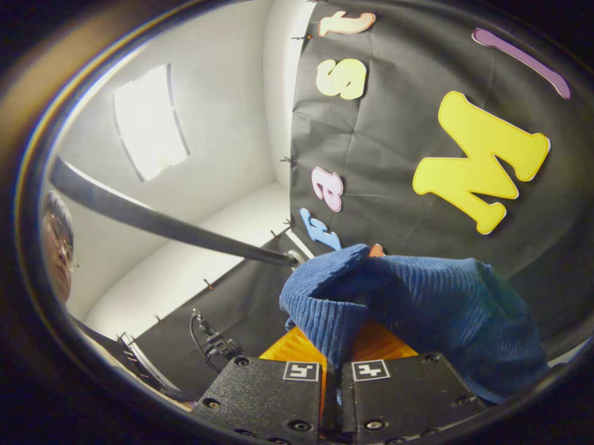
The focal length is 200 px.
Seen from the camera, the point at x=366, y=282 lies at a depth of 10.9 cm.
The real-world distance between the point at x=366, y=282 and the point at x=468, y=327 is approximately 8.0 cm.
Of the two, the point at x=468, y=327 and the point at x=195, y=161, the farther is the point at x=195, y=161.
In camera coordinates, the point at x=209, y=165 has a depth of 197.3 cm.
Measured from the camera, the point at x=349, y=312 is 8.0 cm away.
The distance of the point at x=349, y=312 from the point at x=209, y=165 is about 227.1 cm.
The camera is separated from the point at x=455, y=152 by 34.1 cm.
